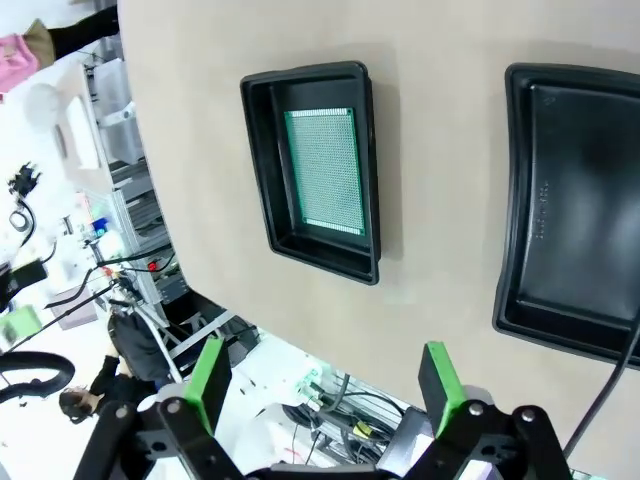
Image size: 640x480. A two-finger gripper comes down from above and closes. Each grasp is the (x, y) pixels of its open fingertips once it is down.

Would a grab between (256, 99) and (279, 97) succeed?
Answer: No

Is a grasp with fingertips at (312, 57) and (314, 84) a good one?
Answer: Yes

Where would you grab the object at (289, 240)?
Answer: [[358, 152], [404, 160]]

